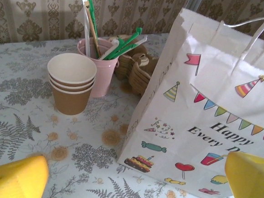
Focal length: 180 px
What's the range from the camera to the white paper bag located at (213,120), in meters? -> 0.208 meters or so.
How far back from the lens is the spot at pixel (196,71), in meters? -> 0.188 meters.
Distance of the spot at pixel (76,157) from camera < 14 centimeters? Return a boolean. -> false
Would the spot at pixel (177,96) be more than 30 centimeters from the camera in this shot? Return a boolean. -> false
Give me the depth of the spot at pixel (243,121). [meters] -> That's 0.197 meters.
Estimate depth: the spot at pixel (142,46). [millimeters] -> I'd estimate 513 millimeters.
